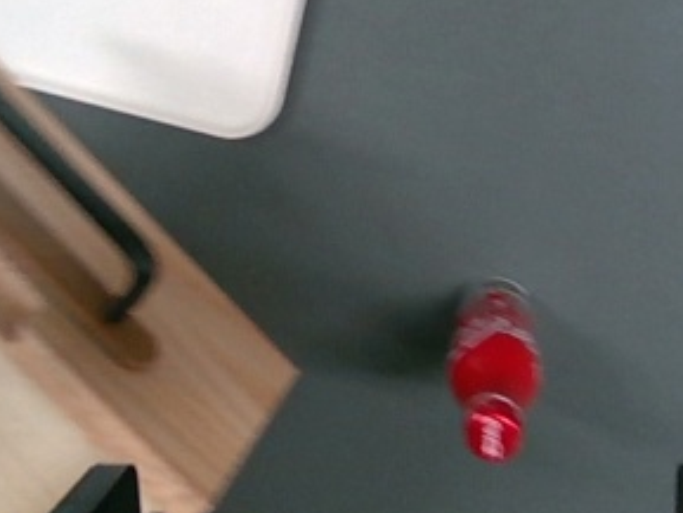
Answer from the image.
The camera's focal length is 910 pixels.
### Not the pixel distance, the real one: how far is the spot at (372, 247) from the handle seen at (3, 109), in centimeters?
31.7

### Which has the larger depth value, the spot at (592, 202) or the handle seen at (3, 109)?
spot at (592, 202)

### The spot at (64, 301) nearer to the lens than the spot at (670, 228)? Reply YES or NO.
YES

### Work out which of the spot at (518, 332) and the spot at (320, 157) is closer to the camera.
spot at (518, 332)

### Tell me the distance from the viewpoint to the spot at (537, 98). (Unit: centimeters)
58.9

